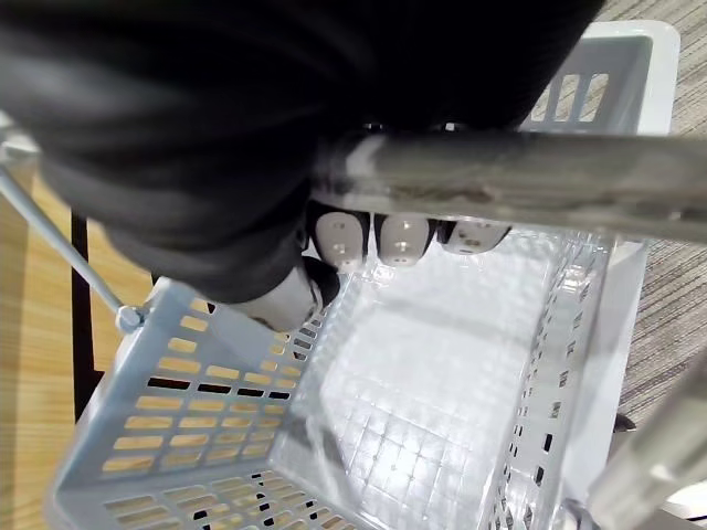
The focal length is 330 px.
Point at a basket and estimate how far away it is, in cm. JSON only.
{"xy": [433, 403], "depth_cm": 31.3}
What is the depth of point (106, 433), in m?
0.22
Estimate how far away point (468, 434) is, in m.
0.29
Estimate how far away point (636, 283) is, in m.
0.13
